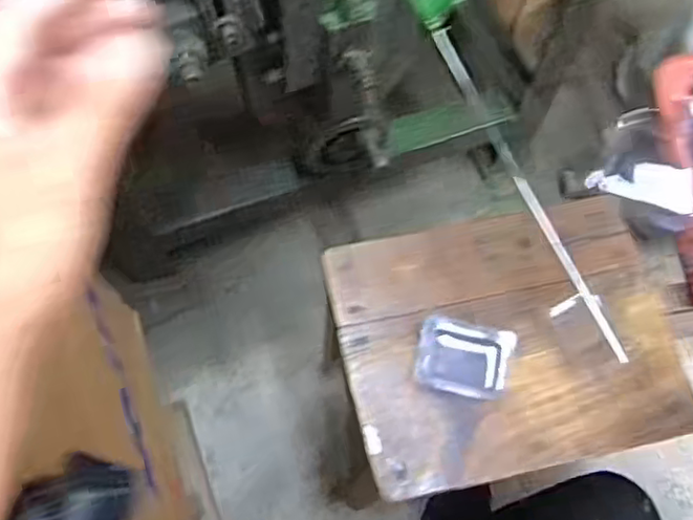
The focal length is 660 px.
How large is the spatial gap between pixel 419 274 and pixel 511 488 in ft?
1.770

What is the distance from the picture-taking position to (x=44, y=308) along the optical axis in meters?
0.215

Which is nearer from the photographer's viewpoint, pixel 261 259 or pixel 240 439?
pixel 240 439

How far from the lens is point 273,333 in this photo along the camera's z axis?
1.140m

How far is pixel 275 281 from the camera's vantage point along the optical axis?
116.6cm

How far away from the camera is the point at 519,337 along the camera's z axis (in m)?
0.641

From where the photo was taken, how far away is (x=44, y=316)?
0.703ft

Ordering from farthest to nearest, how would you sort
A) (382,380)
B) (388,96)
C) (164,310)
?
(164,310) > (388,96) > (382,380)

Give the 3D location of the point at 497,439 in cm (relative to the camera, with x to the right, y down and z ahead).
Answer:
(14.2, 17.0, 62.8)

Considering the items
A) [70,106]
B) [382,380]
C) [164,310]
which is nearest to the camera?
[70,106]

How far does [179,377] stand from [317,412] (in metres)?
0.231

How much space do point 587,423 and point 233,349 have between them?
0.645m

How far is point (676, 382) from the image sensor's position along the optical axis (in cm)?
63.9

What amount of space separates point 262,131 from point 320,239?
0.825 feet

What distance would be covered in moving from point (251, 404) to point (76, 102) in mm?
906

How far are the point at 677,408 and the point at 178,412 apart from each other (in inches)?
28.20

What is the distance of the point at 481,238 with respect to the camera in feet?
2.226

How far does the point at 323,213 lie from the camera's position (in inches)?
47.21

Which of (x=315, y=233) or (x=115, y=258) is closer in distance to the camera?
(x=115, y=258)

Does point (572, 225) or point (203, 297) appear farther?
point (203, 297)

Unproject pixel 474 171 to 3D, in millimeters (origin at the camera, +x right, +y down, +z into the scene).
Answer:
(236, -164, 1228)

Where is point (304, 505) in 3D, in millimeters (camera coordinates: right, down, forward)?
(-65, 379, 1020)

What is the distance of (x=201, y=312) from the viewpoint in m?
1.124
